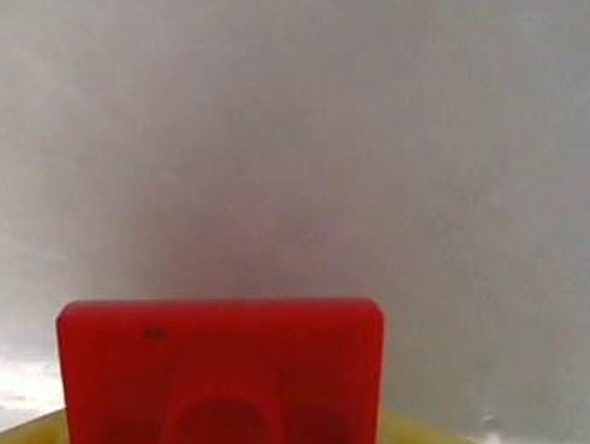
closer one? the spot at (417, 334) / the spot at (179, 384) the spot at (179, 384)
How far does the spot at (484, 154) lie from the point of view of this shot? around 9.2 centimeters
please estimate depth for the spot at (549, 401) around 10.3 centimeters
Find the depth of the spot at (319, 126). around 9.1 centimeters
